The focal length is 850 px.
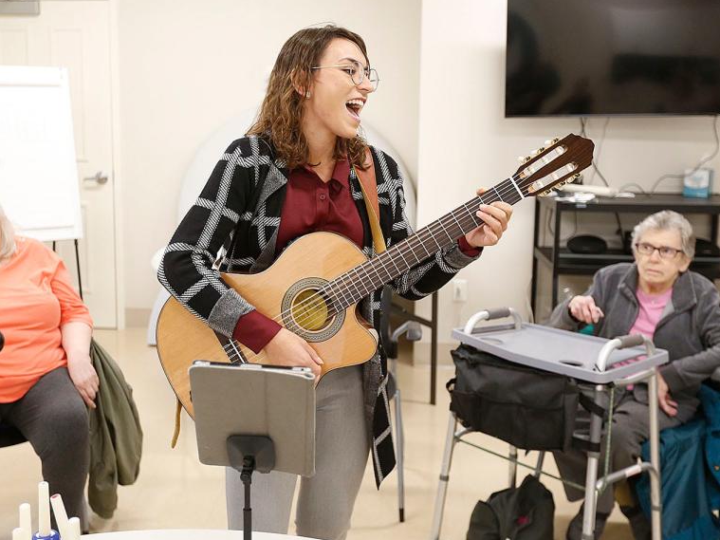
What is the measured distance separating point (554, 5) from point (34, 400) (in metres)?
2.89

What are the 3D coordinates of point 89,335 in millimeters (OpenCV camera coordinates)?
(-824, 200, 2555)

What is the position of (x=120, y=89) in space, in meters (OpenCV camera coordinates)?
(-1.45, -1.09, 5.08)

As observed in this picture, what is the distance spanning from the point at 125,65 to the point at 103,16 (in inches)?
12.2

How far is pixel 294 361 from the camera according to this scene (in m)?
1.51

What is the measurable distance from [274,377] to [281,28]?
4.33m

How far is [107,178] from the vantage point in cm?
514

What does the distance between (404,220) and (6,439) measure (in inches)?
54.4

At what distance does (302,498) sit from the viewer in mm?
1626

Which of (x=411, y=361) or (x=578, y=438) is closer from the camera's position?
(x=578, y=438)

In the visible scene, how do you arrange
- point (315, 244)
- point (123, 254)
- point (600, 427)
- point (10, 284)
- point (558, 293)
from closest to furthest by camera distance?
point (315, 244) → point (600, 427) → point (10, 284) → point (558, 293) → point (123, 254)

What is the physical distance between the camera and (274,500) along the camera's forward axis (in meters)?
1.56

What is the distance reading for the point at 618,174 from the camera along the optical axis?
4.22 meters

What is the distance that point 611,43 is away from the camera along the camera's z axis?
3953mm

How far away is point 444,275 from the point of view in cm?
167

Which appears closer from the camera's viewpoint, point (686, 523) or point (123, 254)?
point (686, 523)

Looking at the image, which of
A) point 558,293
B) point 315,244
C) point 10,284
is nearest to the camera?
point 315,244

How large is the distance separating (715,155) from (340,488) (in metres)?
3.22

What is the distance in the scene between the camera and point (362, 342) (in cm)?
161

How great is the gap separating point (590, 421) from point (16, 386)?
1590 millimetres

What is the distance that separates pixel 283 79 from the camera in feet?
5.04

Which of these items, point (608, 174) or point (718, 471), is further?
point (608, 174)

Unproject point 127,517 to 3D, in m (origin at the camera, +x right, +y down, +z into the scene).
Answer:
(-0.75, 0.80, 2.73)
